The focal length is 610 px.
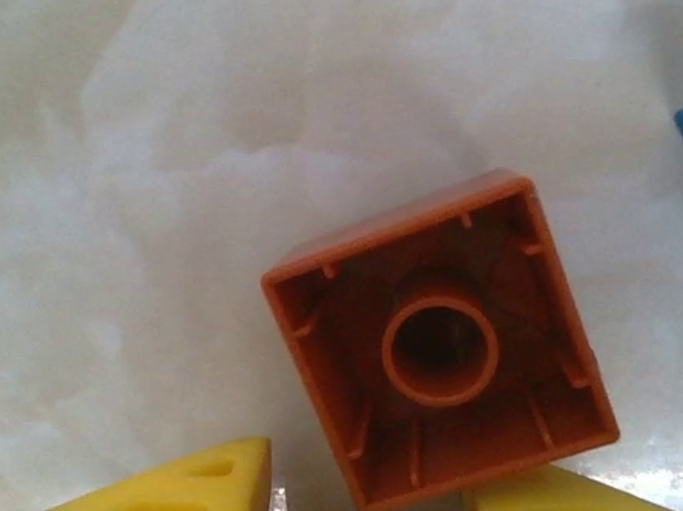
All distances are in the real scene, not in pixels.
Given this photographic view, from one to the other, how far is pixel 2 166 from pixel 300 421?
0.202ft

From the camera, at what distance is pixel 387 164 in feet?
0.286

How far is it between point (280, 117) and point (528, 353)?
4.9 cm

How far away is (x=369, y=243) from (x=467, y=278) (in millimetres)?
21

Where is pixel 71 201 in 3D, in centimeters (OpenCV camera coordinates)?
(-4.2, -0.8, 9.5)

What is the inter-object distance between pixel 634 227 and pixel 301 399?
5.6 centimetres

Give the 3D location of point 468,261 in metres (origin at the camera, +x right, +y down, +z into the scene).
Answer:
(0.018, 0.001, 0.085)

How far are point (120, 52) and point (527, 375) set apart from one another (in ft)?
0.248

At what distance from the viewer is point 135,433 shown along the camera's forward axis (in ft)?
0.333

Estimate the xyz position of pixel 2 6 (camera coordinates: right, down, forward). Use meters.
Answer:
(-0.050, -0.037, 0.090)

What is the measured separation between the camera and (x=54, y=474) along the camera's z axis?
105 mm

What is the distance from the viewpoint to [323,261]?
0.067 m

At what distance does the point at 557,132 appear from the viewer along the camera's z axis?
0.272ft

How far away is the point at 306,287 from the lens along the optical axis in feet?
0.259

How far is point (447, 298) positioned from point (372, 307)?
0.073ft

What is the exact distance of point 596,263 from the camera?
0.282 ft

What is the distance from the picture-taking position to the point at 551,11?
80 millimetres

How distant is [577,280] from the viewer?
87 mm
